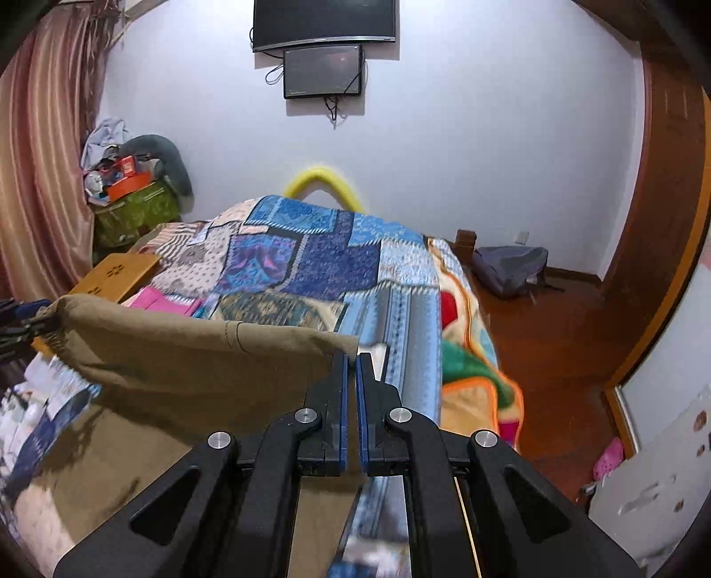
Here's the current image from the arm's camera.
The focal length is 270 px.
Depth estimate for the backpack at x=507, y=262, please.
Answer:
1.266 m.
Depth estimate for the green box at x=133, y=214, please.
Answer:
1.157 m.
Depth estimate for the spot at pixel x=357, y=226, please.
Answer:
0.695 m.
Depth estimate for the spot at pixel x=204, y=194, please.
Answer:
1.512 m.
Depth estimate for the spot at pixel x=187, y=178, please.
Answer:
1.400 m.
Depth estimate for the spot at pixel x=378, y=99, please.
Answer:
1.115 m.
